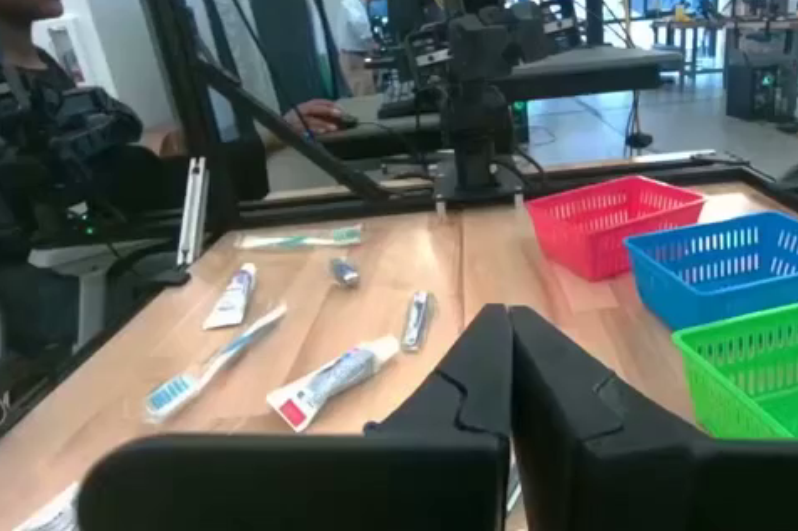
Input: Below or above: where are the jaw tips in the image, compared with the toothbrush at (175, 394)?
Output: above
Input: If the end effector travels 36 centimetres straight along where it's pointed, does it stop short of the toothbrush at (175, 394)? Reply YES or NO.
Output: NO
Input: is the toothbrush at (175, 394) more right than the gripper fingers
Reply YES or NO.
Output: NO
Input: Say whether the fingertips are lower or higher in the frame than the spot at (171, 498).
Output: higher
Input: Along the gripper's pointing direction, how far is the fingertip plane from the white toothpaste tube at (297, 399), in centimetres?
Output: about 21.0 centimetres
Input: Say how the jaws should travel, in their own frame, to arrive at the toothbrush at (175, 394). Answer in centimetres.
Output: left: 21.9 centimetres, down: 18.9 centimetres and forward: 22.9 centimetres
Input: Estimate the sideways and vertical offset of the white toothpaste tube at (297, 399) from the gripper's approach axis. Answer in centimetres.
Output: left: 12.4 centimetres and down: 17.9 centimetres
